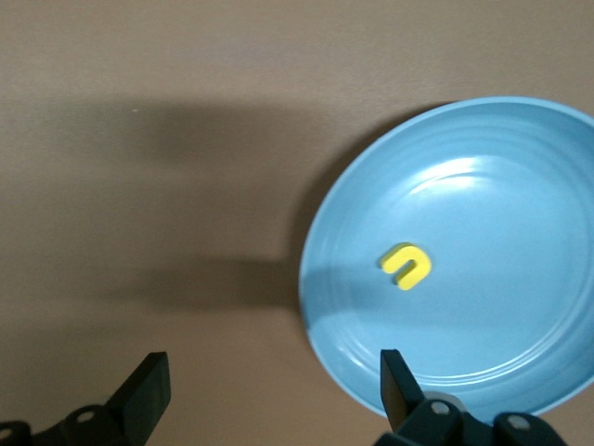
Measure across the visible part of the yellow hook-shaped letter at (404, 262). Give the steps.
Actual size ≈ 2.5 cm
Endpoints: (392, 250), (421, 279)
Apparent size = √((421 - 392)² + (279 - 250)²) = 41 px
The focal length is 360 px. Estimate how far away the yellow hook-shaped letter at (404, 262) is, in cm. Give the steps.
Depth = focal length · actual size / apparent size = 360 · 2.5 / 41 = 22.0 cm
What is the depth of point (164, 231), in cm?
21.1
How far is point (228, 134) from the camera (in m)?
0.197
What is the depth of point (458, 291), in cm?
21.8
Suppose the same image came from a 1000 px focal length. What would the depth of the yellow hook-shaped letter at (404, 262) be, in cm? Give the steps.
Depth = focal length · actual size / apparent size = 1000 · 2.5 / 41 = 61.0 cm
